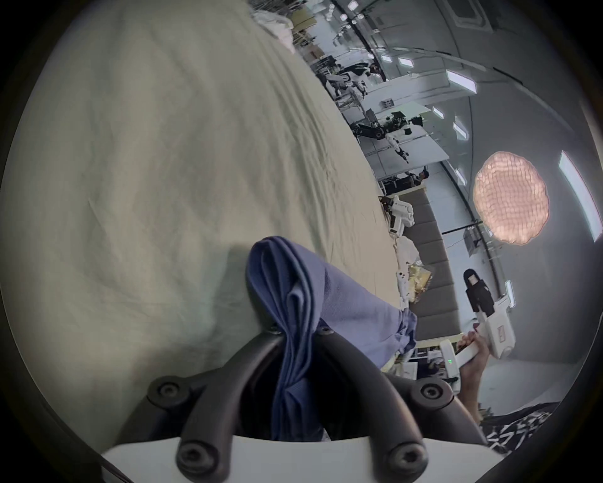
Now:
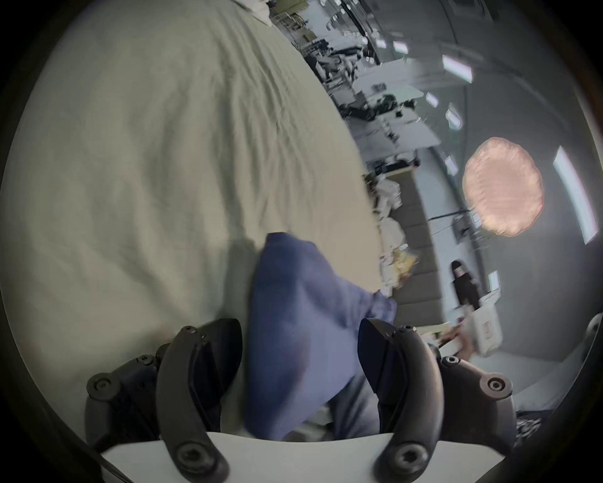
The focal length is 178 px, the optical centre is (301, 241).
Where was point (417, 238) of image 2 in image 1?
[431, 254]
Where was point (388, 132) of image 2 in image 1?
[399, 149]
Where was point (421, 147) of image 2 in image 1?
[431, 162]
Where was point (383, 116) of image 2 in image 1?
[392, 134]
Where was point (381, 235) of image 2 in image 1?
[397, 253]
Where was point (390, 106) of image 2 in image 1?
[399, 124]
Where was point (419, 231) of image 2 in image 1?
[433, 247]
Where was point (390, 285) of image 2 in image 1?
[407, 299]
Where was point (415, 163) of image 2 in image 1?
[426, 175]
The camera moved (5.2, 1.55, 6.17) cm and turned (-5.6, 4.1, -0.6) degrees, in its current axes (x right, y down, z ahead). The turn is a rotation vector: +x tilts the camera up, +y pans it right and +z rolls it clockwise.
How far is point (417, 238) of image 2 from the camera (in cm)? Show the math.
Same point in image 1: (431, 254)
Lens distortion: too large to triangulate
Estimated depth ≈ 100.2 cm
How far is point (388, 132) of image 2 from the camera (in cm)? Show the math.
Same point in image 1: (399, 149)
Lens distortion: too large to triangulate
Estimated depth ≈ 218.2 cm
